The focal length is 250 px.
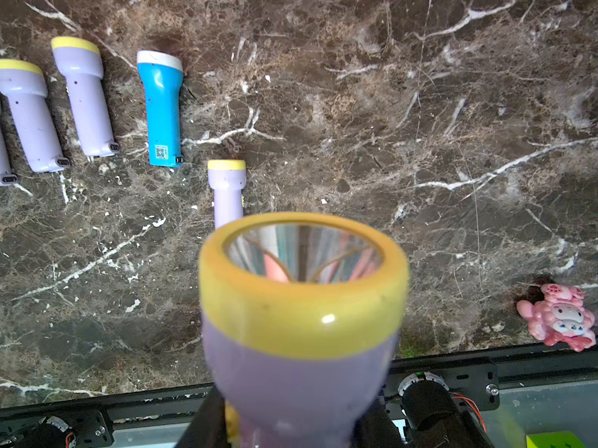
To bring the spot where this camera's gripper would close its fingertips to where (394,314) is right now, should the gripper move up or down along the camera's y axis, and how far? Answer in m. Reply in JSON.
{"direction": "up", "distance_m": 0.035}

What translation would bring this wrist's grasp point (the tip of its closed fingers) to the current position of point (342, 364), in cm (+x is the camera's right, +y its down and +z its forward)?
(1.2, -3.0, -4.9)

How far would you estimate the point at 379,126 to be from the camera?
1.034 ft

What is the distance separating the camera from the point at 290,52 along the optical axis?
306 millimetres

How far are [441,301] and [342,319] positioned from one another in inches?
14.34

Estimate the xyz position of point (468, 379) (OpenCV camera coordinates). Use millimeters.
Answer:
(229, 196, 346)

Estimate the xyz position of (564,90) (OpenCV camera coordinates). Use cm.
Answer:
(29.6, -14.0, 30.0)

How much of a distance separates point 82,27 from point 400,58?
39.6 centimetres

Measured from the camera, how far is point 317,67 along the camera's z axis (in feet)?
1.009

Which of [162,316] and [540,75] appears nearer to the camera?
[540,75]

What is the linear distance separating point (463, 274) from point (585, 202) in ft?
0.508

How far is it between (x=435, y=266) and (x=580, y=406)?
27.1cm

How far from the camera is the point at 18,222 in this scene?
0.358m

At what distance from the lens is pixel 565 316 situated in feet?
0.993

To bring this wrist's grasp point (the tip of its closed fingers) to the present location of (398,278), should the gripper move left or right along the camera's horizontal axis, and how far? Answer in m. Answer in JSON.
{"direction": "right", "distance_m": 0.025}

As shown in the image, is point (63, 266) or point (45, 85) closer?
point (45, 85)

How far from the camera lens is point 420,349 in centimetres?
35.9

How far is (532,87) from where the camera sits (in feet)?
0.988

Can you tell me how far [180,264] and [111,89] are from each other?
23.6 centimetres

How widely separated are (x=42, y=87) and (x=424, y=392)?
60.5 centimetres

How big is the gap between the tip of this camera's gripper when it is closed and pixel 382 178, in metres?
0.276

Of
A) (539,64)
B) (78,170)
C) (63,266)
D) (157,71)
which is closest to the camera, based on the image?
(157,71)

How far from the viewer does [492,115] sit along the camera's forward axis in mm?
308

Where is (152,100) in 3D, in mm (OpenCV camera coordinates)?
(-171, -134, 287)

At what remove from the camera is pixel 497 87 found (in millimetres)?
303

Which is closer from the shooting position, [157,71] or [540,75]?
[157,71]

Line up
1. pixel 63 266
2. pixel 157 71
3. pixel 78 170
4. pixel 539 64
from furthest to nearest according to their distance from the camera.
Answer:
pixel 63 266
pixel 78 170
pixel 539 64
pixel 157 71
